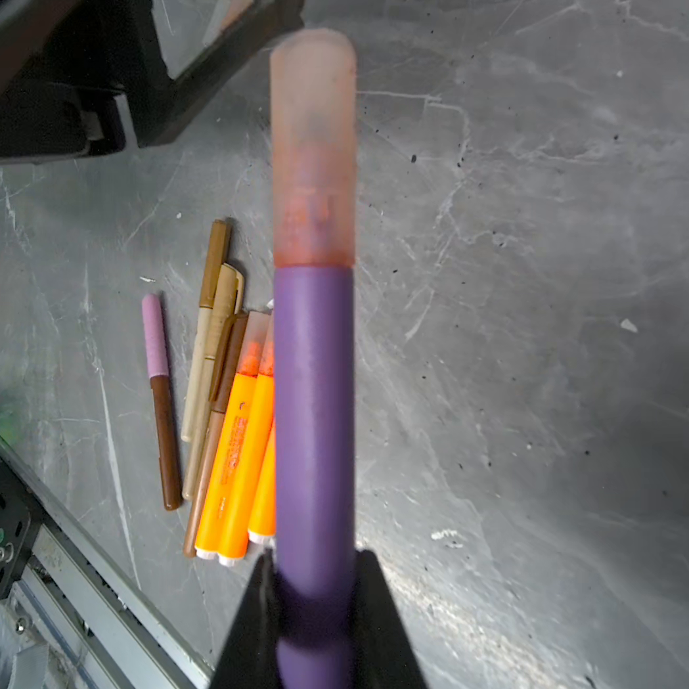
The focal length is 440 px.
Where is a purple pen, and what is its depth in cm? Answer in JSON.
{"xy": [312, 652], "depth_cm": 6.7}
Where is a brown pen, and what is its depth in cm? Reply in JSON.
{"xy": [233, 334], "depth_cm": 26.5}
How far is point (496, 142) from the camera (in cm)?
22.2
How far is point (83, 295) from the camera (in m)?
0.38
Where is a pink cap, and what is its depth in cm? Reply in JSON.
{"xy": [154, 332], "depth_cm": 30.6}
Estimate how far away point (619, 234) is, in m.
0.19
